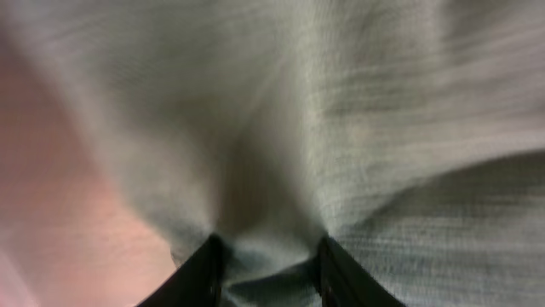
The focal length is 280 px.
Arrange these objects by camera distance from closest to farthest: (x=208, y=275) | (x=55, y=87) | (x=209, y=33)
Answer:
(x=208, y=275)
(x=209, y=33)
(x=55, y=87)

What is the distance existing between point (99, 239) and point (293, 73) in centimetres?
21.3

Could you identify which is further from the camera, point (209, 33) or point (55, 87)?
point (55, 87)

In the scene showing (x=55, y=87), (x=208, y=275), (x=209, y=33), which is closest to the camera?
(x=208, y=275)

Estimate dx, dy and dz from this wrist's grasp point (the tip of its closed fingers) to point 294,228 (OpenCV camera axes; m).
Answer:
(0.016, 0.019, 0.101)

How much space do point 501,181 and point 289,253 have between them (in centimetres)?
14.4

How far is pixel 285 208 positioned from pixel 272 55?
0.338 feet

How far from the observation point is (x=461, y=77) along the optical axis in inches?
6.19

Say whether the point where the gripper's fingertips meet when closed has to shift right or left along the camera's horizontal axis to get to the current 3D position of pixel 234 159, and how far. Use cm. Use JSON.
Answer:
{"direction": "left", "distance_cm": 2.6}

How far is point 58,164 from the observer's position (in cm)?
20.8

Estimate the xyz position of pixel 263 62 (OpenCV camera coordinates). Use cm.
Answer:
(-0.5, -5.4, 16.5)

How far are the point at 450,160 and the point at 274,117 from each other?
116 millimetres

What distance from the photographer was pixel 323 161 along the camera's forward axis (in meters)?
0.188

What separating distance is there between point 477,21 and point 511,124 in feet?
0.210

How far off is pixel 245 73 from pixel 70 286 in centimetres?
26.5

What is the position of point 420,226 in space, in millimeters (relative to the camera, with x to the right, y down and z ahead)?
(104, 51, 193)

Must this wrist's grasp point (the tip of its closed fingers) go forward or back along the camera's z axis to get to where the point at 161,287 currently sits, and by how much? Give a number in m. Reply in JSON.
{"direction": "back", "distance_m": 0.034}

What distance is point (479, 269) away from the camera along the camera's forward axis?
0.639ft

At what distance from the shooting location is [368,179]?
189 millimetres

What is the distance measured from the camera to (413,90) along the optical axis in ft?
0.538

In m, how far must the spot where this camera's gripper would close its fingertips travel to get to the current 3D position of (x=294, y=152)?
0.099

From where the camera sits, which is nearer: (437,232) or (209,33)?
(209,33)

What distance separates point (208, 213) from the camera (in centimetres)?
21.0

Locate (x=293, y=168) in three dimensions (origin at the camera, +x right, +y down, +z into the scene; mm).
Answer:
(14, 10, 190)

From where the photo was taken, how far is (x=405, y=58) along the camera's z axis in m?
0.156

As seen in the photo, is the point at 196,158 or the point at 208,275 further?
the point at 196,158

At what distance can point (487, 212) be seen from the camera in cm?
18.0
